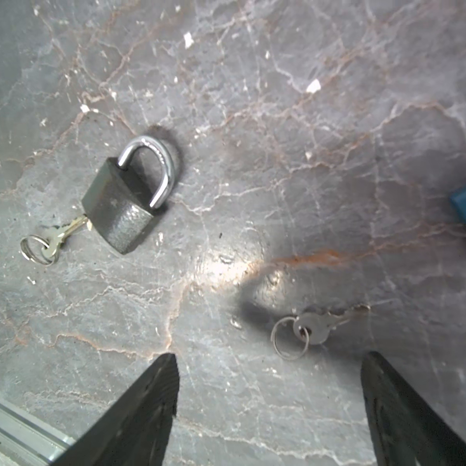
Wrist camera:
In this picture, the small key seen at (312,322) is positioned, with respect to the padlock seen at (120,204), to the right.
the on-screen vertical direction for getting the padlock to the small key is down
